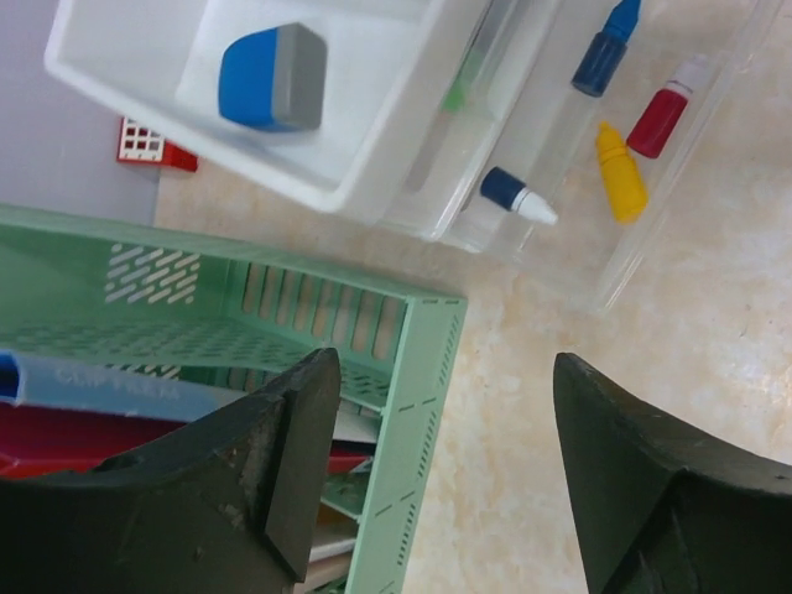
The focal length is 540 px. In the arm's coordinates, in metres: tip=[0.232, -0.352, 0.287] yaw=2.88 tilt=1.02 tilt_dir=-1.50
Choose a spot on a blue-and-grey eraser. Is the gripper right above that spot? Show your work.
Blue-and-grey eraser: at (271, 77)
Spot straight below the gripper: (616, 348)
Offset right in the picture ≈ -0.107 m
Offset up in the picture ≈ 0.125 m
Picture right, in the arm's axes = (cos(yaw), sin(yaw)) = (cos(2.88), sin(2.88)) = (-0.966, 0.259)
Picture up, in the arm's axes = (-sin(yaw), cos(yaw)) = (-0.259, -0.966)
Move = offset right × picture right + offset up × picture up = -0.107 × (-0.966, 0.259) + 0.125 × (-0.259, -0.966) = (0.071, -0.148) m
New position = tip + move = (0.232, -0.352) + (0.071, -0.148) = (0.303, -0.500) m
Distance to move = √(0.071² + (-0.148)²) = 0.164 m
Lined up (within 0.02 m)? 0.164 ≥ 0.02, so no
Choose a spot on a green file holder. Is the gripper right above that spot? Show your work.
Green file holder: at (404, 371)
Spot straight below the gripper: (616, 348)
Offset right in the picture ≈ -0.129 m
Offset up in the picture ≈ -0.016 m
Picture right, in the arm's axes = (cos(yaw), sin(yaw)) = (cos(2.88), sin(2.88)) = (-0.966, 0.259)
Picture up, in the arm's axes = (-sin(yaw), cos(yaw)) = (-0.259, -0.966)
Move = offset right × picture right + offset up × picture up = -0.129 × (-0.966, 0.259) + (-0.016) × (-0.259, -0.966) = (0.129, -0.018) m
New position = tip + move = (0.232, -0.352) + (0.129, -0.018) = (0.361, -0.370) m
Distance to move = √(0.129² + (-0.018)²) = 0.130 m
Lined up (within 0.02 m)? 0.130 ≥ 0.02, so no
